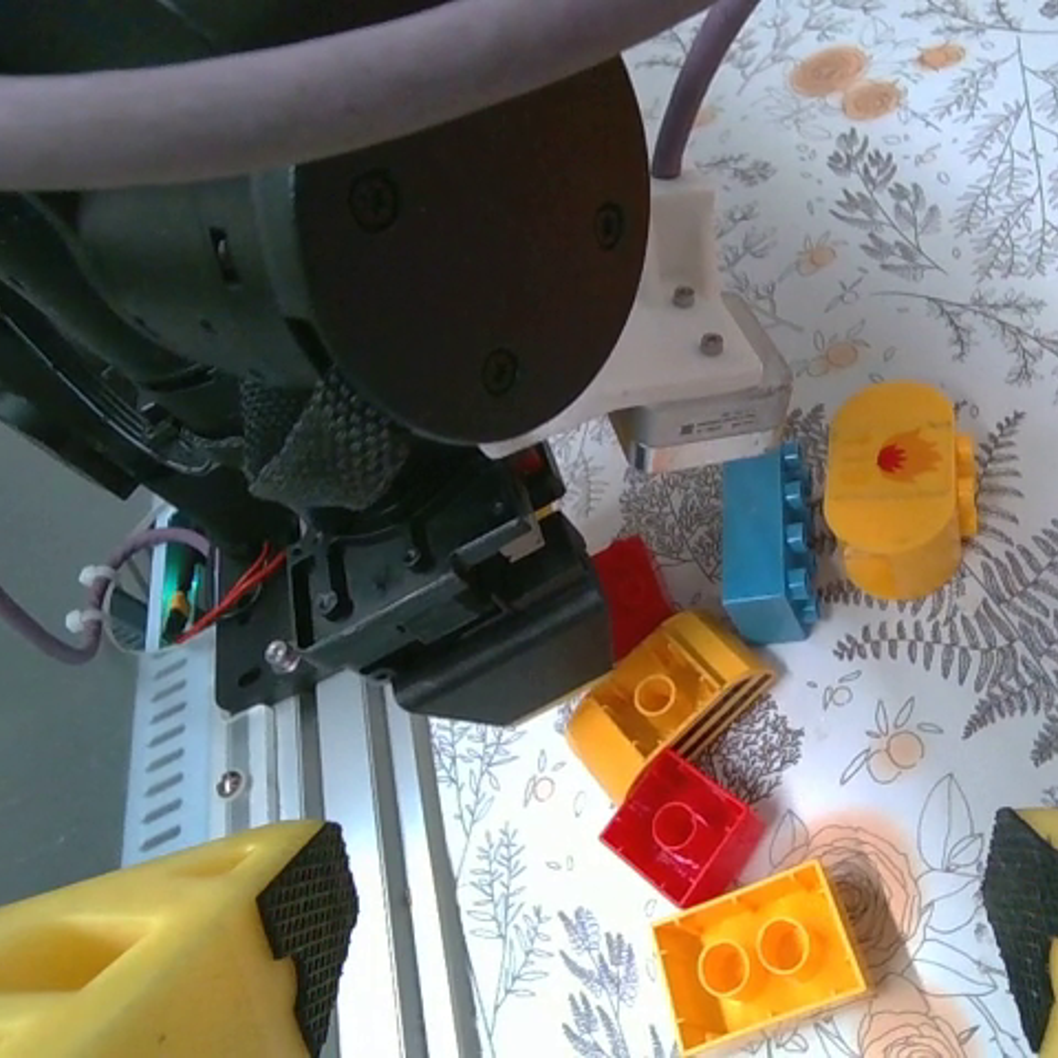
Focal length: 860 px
In camera directions, the red lego at (695,823) must be moved to the yellow lego at (761,955) by 1.5 cm right, 2.4 cm down and 2.4 cm back.
Vertical direction in the photo, the blue lego at (763,541) to the yellow lego at (761,955): down.
